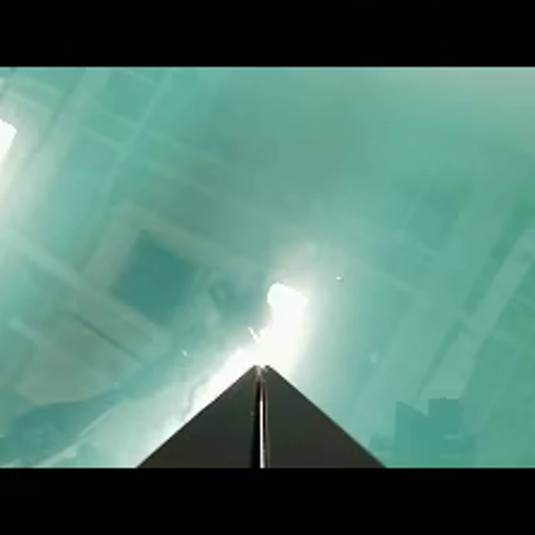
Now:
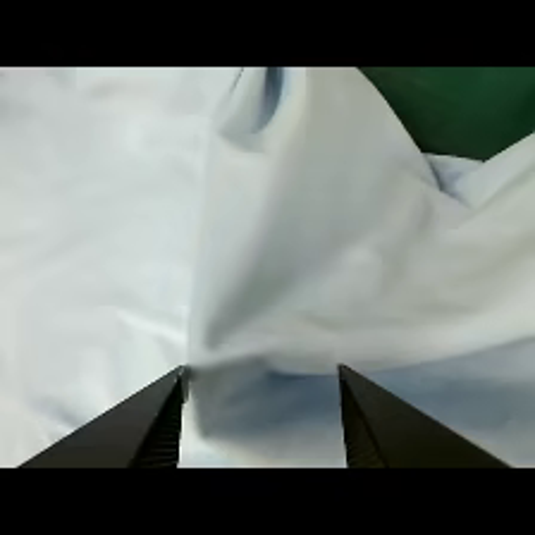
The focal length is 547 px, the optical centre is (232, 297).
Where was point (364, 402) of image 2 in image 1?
on the gripper
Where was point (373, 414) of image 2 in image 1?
on the gripper
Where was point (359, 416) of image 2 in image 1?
on the gripper
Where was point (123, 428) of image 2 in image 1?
on the gripper
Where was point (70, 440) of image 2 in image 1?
on the gripper
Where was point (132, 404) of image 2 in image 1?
on the gripper
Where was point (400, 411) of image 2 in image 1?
on the gripper
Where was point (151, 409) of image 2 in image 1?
on the gripper
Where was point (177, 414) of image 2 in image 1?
on the gripper
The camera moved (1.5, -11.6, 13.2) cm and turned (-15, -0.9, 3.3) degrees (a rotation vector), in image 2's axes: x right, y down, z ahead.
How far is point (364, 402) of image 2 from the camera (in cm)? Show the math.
Match in image 1: it moves with the camera, so can't triangulate
Depth ≈ 13.6 cm
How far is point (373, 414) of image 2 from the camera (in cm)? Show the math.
Match in image 1: it moves with the camera, so can't triangulate
Depth ≈ 13.0 cm
